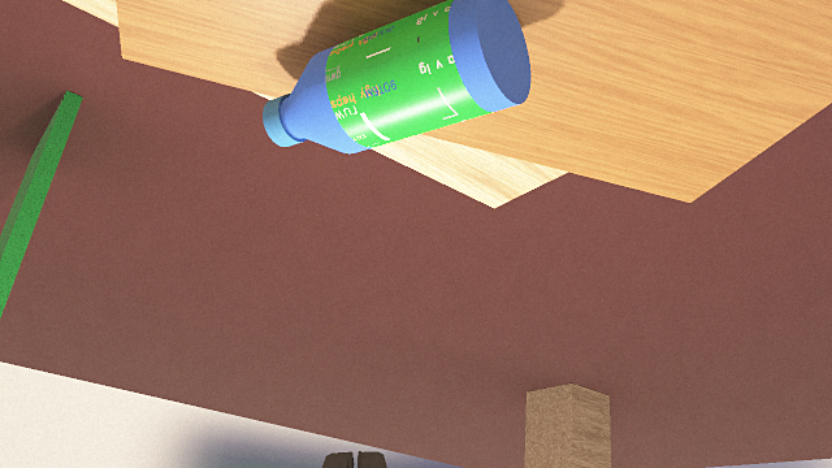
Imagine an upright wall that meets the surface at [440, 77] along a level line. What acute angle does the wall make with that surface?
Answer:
approximately 54°
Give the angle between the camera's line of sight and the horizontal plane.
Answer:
approximately 26°
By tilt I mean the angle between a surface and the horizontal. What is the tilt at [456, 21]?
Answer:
approximately 81°
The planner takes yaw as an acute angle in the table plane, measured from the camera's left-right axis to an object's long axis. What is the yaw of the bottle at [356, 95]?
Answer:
approximately 33°
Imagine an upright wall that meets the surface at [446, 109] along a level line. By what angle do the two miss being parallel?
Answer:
approximately 90°
